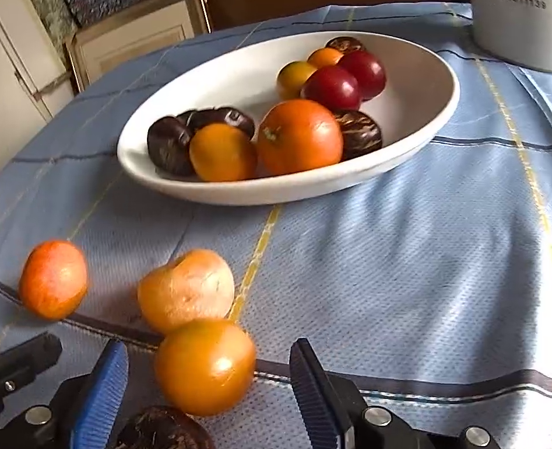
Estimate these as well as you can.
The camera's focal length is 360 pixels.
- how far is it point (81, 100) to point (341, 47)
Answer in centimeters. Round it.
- approx 45 cm
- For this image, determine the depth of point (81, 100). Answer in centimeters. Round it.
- It's 52 cm away.
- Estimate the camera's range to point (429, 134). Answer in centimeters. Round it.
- Roughly 17 cm from the viewpoint.
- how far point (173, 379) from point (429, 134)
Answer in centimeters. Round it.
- Estimated: 16 cm.
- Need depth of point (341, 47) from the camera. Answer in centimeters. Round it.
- 30 cm.
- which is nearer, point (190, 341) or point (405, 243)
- Point (190, 341) is closest.
